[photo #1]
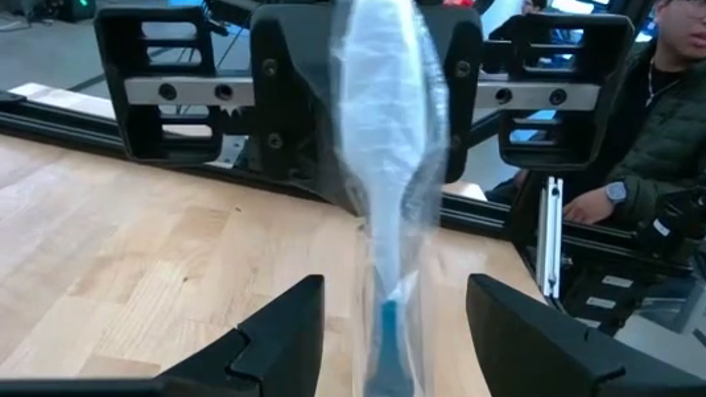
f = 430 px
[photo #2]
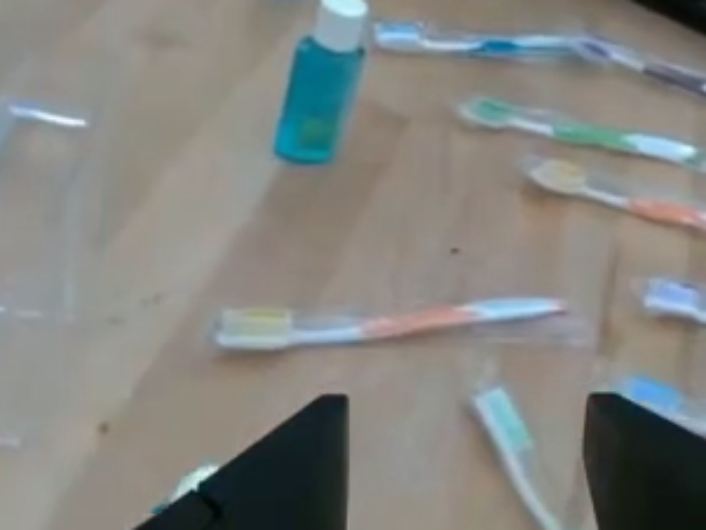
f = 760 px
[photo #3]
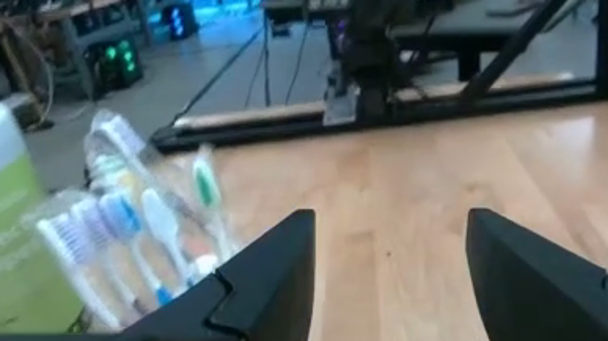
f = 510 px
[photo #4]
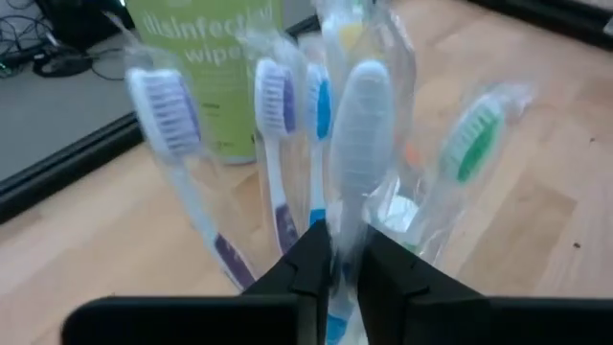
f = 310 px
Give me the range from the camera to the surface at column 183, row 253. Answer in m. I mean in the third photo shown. about 0.294 m
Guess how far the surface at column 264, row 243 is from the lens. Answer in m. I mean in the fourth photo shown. about 0.252 m
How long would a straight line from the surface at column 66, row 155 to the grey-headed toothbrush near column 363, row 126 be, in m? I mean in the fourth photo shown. about 0.312 m
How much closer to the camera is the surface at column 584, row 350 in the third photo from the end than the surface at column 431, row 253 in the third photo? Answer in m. 0.105 m
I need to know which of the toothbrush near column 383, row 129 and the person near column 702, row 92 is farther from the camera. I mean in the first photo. the person
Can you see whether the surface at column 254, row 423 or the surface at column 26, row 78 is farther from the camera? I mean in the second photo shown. the surface at column 26, row 78
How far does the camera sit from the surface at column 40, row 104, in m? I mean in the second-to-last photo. about 4.675 m
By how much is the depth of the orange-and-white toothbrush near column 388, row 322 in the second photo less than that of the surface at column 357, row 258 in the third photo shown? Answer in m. 0.146 m
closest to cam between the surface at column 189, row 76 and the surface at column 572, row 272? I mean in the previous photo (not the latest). the surface at column 572, row 272
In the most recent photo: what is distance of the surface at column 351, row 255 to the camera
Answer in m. about 0.092 m
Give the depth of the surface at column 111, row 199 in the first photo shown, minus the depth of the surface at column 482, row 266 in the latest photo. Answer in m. 0.212 m
